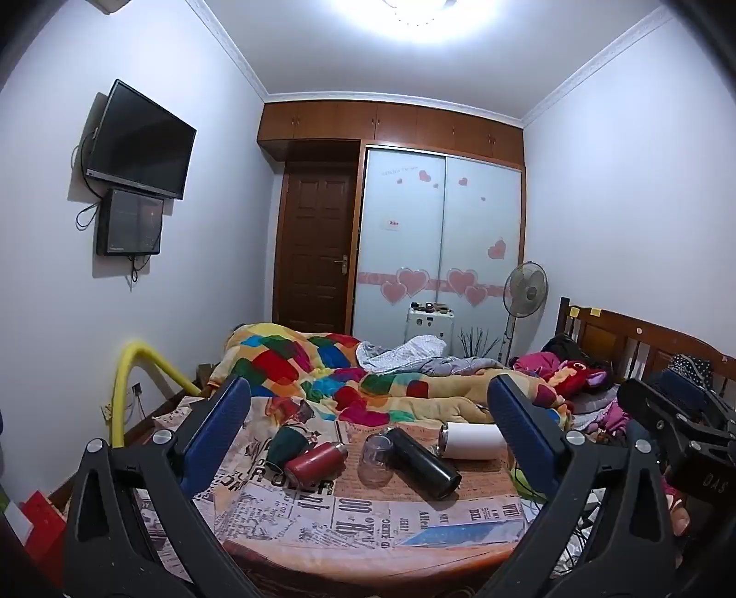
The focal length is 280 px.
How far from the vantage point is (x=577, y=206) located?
145.3 centimetres

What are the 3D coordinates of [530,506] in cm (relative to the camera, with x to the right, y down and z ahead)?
(31.0, 40.3, 36.0)

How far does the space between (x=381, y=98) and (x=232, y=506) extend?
283.0 cm

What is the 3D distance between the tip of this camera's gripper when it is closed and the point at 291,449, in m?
0.456

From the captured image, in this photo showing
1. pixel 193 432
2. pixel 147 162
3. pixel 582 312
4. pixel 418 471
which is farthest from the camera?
pixel 582 312

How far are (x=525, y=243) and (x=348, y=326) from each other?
1.781m

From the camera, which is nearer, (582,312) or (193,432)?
(193,432)

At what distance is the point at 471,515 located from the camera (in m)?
0.362

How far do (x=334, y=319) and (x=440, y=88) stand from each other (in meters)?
2.531

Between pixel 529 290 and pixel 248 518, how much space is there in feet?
6.782

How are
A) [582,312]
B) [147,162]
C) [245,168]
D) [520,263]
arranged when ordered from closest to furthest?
[147,162] → [582,312] → [245,168] → [520,263]

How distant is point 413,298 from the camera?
2403 millimetres

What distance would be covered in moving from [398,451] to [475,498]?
18.9 cm

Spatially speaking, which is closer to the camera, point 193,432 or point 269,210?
point 193,432

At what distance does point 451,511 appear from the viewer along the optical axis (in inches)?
14.96

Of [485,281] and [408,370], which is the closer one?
[408,370]

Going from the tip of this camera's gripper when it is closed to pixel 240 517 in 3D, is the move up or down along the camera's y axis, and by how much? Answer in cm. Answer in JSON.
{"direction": "down", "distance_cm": 33.6}

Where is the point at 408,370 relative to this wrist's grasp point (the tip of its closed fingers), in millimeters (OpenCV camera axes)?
(162, 266, 971)

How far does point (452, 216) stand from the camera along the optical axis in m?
2.308

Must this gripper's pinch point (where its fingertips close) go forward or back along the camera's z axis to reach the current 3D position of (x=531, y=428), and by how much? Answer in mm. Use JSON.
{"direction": "back", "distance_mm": 56}

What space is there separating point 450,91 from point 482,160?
2.323 feet

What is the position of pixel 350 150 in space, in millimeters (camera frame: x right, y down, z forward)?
(-176, -1406, 2476)

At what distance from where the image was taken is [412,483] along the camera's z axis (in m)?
0.460

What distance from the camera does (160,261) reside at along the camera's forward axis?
4.072ft

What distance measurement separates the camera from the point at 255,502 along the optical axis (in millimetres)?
371

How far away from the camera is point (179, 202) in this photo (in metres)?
1.331

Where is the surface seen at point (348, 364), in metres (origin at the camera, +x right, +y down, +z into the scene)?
(-0.090, 0.311, 1.268)
